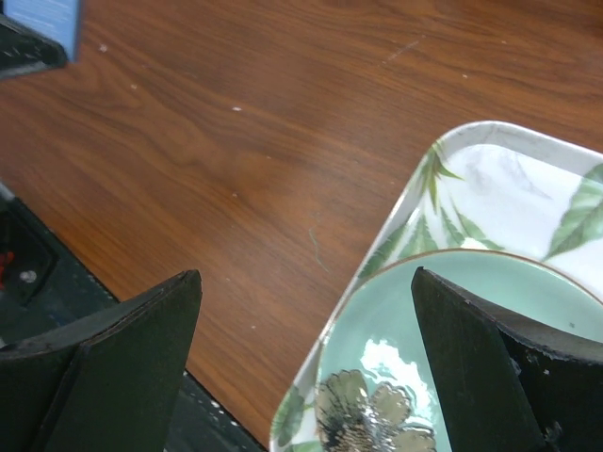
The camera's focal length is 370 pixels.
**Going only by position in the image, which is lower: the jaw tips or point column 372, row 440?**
Point column 372, row 440

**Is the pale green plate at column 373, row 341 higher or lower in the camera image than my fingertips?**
Lower

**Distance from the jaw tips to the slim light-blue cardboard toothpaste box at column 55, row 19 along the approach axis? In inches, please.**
5.4 inches

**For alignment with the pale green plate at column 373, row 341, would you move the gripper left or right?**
Right

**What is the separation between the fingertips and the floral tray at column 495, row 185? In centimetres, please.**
18.3 centimetres

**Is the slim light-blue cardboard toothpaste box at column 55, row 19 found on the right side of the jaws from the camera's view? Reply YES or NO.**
NO

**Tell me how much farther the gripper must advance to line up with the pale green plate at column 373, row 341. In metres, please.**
0.027 metres

